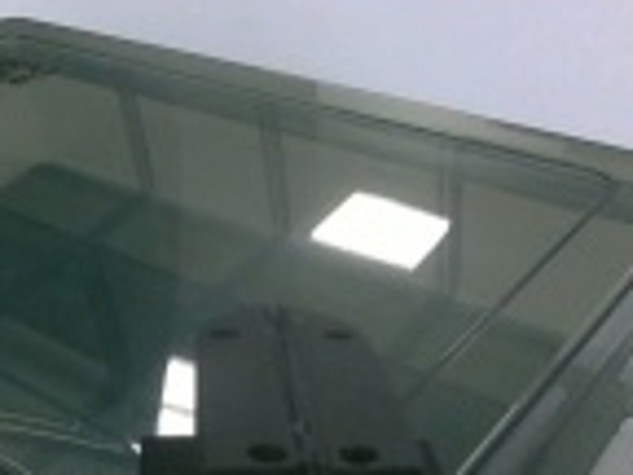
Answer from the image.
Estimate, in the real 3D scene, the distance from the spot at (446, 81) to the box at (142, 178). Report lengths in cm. 10.9 cm
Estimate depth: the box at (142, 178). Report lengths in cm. 27.3 cm
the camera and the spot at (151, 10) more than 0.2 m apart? yes
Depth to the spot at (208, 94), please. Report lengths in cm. 24.9 cm
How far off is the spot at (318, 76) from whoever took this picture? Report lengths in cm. 33.5 cm
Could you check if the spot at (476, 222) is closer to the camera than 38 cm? yes
